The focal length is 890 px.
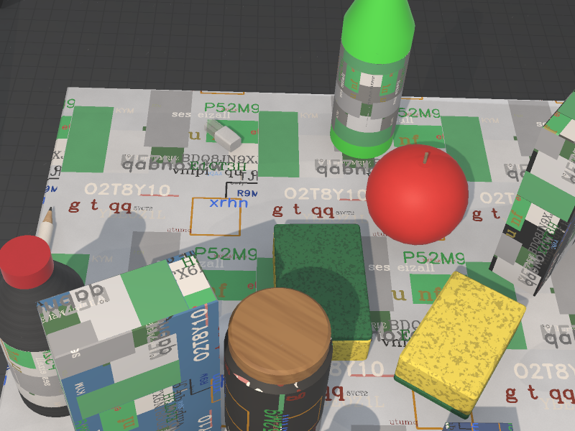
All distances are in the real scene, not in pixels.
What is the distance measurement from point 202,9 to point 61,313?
5.950 ft

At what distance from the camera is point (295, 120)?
80.9 centimetres

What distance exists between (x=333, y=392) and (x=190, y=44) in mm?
1587

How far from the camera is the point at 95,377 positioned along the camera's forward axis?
482mm

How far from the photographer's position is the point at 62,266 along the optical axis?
551 millimetres

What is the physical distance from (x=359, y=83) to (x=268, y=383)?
0.294m

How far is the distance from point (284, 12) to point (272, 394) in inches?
70.31

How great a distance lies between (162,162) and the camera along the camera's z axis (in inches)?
30.24

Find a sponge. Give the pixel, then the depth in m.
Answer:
[328,279], 0.654 m

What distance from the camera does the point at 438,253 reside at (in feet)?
2.358

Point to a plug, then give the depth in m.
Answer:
(223, 135), 0.776 m

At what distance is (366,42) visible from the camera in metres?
0.685

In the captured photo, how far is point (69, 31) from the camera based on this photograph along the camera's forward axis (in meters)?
2.115

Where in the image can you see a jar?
(277, 362)

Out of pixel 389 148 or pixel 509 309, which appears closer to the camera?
pixel 509 309

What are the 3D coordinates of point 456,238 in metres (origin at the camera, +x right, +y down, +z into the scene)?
(0.139, 0.019, 0.730)

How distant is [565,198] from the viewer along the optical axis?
0.613 meters

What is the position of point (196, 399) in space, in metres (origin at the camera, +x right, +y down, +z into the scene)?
(-0.056, 0.114, 0.551)

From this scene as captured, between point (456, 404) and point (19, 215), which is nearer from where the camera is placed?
point (456, 404)

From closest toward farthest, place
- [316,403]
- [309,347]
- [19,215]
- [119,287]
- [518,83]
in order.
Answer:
[119,287]
[309,347]
[316,403]
[19,215]
[518,83]
